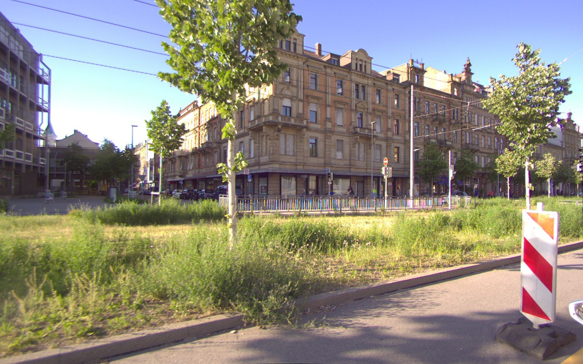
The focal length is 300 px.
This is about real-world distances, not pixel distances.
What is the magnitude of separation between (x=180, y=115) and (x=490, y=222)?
61.9m

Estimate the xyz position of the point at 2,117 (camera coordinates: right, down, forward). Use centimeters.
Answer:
(-3228, -715, 3312)

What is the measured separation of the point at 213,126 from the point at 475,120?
47984 mm

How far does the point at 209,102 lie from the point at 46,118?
5397 centimetres

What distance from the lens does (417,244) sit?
6839 millimetres

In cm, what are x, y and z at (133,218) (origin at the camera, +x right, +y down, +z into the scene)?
(-638, 131, 1191)

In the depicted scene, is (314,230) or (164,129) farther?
(164,129)

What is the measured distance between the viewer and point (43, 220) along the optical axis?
444 inches

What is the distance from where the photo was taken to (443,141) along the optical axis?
49.0m

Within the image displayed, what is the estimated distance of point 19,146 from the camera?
39.6 m

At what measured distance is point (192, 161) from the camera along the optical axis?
5642cm

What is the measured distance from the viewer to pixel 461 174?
45024 millimetres

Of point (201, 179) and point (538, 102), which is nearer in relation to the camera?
point (538, 102)

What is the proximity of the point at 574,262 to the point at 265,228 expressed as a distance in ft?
20.9

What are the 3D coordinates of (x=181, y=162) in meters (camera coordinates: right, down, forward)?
(-22.15, -4.14, 59.17)

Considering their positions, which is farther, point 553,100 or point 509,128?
point 509,128

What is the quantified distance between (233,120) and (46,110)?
54966 mm

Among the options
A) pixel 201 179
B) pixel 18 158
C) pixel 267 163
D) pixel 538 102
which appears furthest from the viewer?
pixel 201 179

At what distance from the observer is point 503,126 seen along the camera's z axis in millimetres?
10284

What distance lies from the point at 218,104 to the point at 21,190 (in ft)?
163

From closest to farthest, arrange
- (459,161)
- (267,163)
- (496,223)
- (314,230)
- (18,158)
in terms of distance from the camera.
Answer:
(314,230) < (496,223) < (267,163) < (18,158) < (459,161)

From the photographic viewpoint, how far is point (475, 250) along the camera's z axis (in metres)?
6.47

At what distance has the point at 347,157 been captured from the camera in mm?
38858
